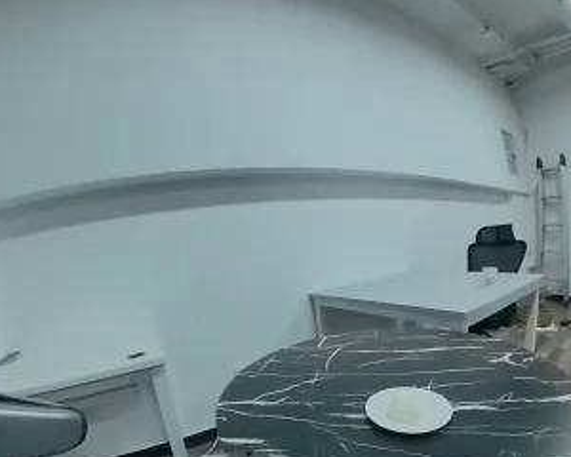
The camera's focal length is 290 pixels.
Roughly how much farther back than the plate located at <410, 410> is the spot at pixel <73, 364>?
Answer: 0.34 m
The plate located at <410, 410> to the spot at pixel <326, 326>, how far?
Answer: 1.33 m
depth of the spot at pixel <394, 92>
Answer: 2.28 m
Estimate the camera's range to the spot at pixel <354, 126>.
Answer: 2.00 m
